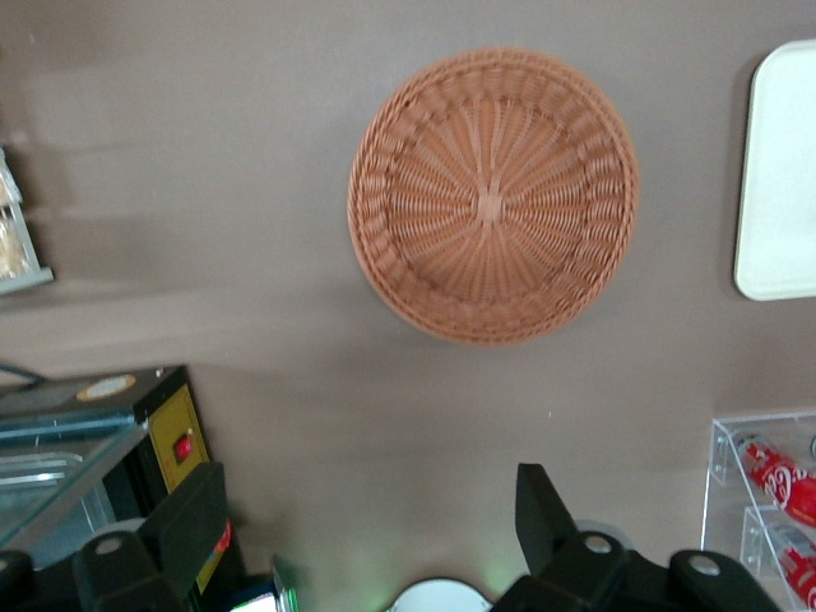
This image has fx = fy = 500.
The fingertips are 424mm off the table.
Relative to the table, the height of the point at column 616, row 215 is 40mm.
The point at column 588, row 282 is 41mm above the table.
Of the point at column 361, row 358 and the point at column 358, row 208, the point at column 358, row 208 is higher.
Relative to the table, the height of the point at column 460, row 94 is 26mm.
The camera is 565mm above the table.
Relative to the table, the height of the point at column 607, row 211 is 32mm.
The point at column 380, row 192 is 25mm above the table.
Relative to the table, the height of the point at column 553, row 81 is 43mm.
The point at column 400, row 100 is 55mm above the table.
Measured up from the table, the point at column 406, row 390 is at 0mm.
